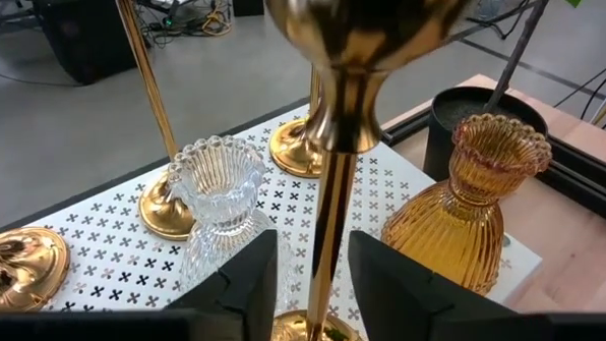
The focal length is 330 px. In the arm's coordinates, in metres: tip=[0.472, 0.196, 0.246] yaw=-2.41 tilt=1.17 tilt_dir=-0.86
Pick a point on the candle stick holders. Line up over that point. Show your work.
Candle stick holders: pixel (331, 193)
Going straight down, the gripper lands at: (296, 340)
Error right in the image: about -0.001 m
Error up in the image: about -0.014 m, ignoring height (the point only appears above the landing spot because of the viewpoint)
Image right, in the arm's axes = (cos(yaw), sin(yaw)) = (cos(-2.41), sin(-2.41)) = (-0.744, -0.668)
Image up, in the arm's axes = (-sin(yaw), cos(yaw)) = (0.668, -0.744)
Move = error right * image right + error up * image up = -0.001 * (-0.744, -0.668) + (-0.014) * (0.668, -0.744) = (-0.009, 0.011) m
Target = tip + move = (0.472, 0.196) + (-0.009, 0.011) = (0.463, 0.207) m
Length of the move = sqrt((-0.009)^2 + 0.011^2) = 0.014 m
Lined up to begin with (within 0.02 m)? 0.014 < 0.02, so yes
